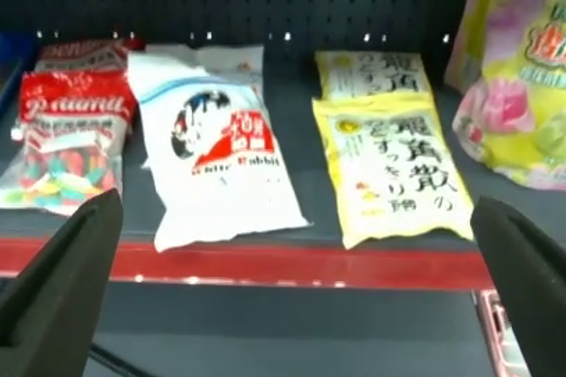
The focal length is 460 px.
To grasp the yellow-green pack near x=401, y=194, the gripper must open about 10.3 cm.
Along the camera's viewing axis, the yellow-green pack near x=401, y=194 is 35.8 cm out.
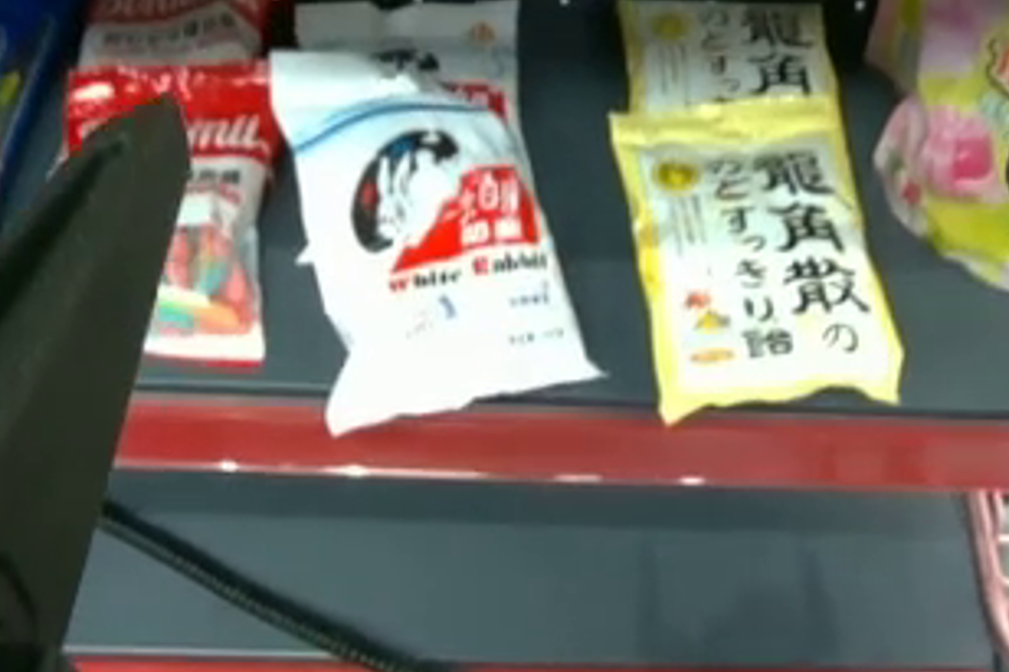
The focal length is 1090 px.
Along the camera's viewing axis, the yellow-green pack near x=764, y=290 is 47.6 cm out.
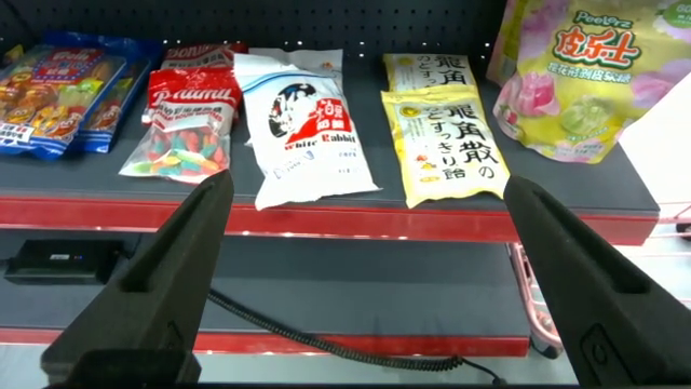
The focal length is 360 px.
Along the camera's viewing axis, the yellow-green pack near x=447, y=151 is 35.8 cm out.
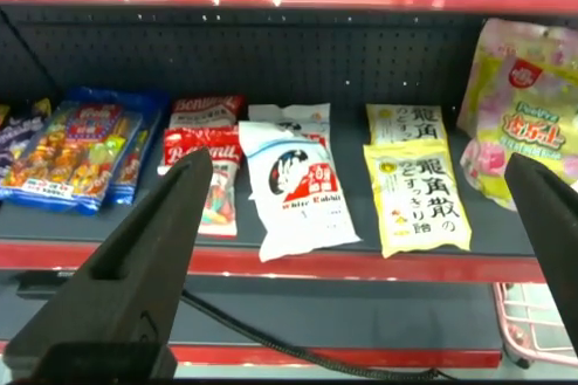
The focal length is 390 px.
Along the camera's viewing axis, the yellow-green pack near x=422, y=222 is 45.0 cm out.
